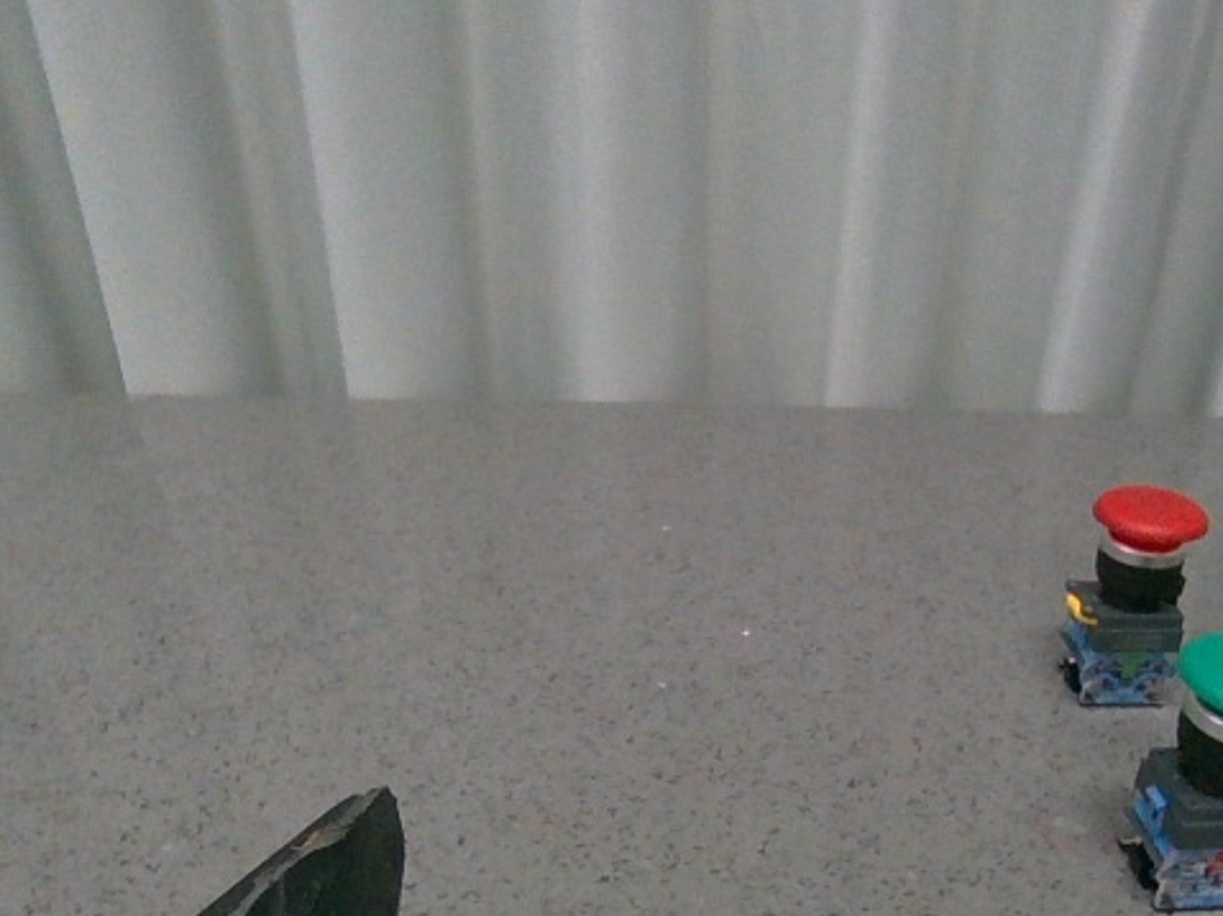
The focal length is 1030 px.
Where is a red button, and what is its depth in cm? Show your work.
Location: (1155, 520)
Opposite edges: (1096, 519), (1206, 519)
Apparent size = 1206 − 1096 = 110 px
Actual size ≈ 3.6 cm
Distance = focal length × actual size ÷ apparent size = 1030 × 3.6 ÷ 110 = 33.7 cm
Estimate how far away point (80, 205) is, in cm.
62.3
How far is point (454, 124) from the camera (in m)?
0.622
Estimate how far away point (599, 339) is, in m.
0.656
